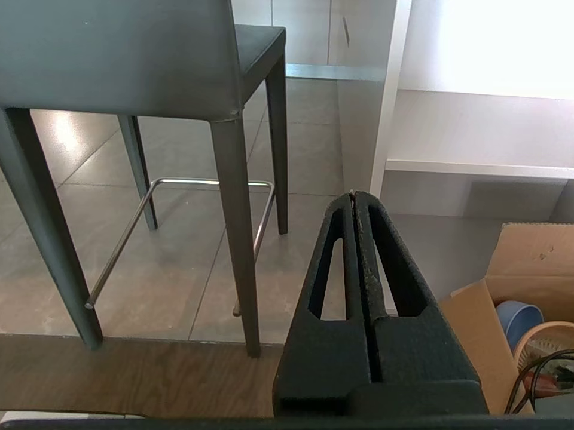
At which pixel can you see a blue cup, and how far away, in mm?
(515, 319), 687 mm

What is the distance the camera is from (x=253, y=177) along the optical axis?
1476 mm

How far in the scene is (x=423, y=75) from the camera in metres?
0.84

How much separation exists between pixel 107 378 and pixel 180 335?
162 mm

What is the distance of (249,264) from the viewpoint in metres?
0.71

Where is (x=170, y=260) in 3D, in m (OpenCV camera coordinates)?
(-0.320, 0.126, 1.112)

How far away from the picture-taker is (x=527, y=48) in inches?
30.53

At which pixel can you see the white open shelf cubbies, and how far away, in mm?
(506, 173), 578 mm

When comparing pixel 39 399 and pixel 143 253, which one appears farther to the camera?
pixel 143 253

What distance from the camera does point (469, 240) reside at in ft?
3.13

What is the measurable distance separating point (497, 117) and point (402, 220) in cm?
39.4

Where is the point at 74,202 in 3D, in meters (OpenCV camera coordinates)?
(-0.696, -0.042, 1.343)

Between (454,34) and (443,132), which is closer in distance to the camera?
(443,132)

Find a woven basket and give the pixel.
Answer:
(560, 347)

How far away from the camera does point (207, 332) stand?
2.999 ft

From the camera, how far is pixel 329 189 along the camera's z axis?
4.563 feet

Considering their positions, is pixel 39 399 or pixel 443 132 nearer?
pixel 443 132

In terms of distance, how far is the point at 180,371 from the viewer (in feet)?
2.75

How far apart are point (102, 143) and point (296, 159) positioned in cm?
81.2

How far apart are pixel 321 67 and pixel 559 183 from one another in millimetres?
1655

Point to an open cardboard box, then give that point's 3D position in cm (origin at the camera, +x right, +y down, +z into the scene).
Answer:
(560,263), at (51.7, 9.2, 68.1)
